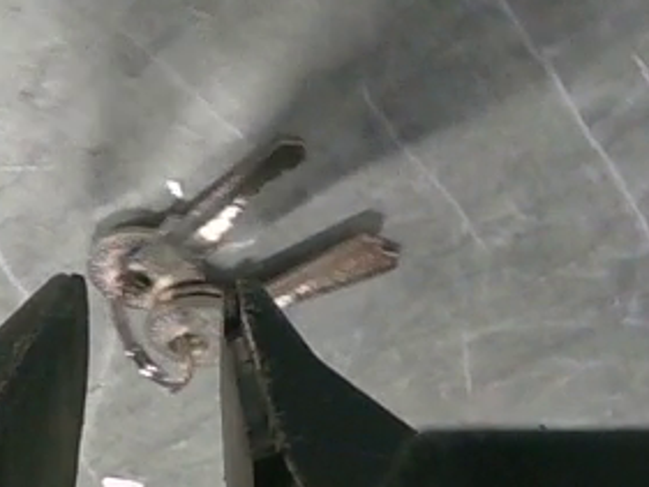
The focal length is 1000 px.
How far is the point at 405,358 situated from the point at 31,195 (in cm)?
7.3

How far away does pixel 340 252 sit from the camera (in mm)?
164

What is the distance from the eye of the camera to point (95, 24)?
0.439ft

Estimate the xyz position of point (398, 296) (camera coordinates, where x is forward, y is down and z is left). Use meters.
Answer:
(0.173, 0.009, -0.012)

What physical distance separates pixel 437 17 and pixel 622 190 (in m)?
0.043

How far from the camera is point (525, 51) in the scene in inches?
5.52

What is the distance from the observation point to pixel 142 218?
159 millimetres

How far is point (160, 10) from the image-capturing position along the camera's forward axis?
0.133 meters

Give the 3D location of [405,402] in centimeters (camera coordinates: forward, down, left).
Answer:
(19.3, 2.9, -1.4)

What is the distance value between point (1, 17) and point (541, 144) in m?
0.080

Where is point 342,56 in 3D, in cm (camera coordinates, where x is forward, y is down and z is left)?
(14.0, -2.6, -0.2)

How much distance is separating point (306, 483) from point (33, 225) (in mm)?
103

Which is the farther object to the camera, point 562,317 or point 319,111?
point 562,317

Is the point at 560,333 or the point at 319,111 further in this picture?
the point at 560,333

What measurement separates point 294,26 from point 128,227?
0.046 metres

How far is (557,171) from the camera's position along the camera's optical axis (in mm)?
155

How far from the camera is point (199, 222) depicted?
0.524ft

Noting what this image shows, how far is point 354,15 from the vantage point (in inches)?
5.31

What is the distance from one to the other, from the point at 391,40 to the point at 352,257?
0.133ft

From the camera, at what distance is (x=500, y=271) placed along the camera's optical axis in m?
0.169
